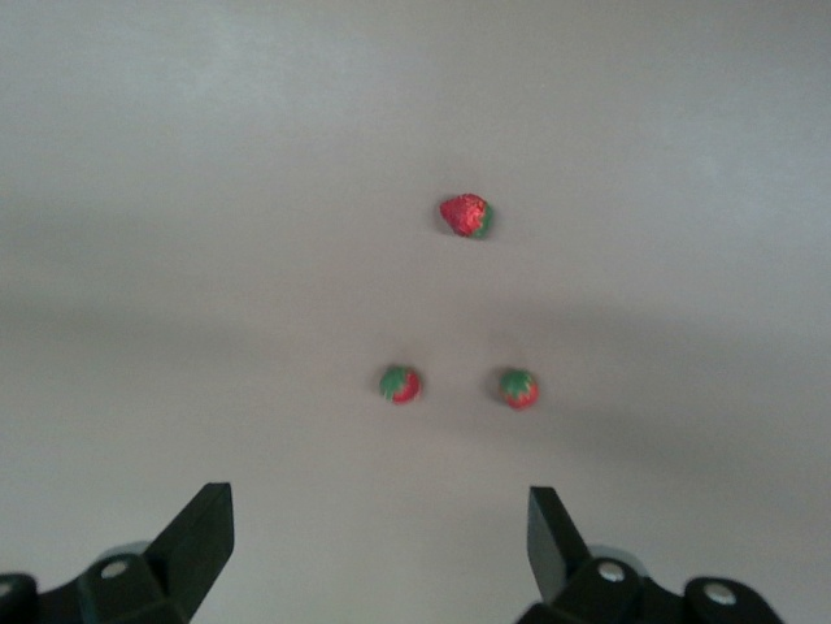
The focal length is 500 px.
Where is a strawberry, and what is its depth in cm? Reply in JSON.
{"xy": [465, 213], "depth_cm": 36.0}
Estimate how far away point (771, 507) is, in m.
0.443
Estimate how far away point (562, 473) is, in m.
0.444
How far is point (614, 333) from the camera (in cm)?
40.7
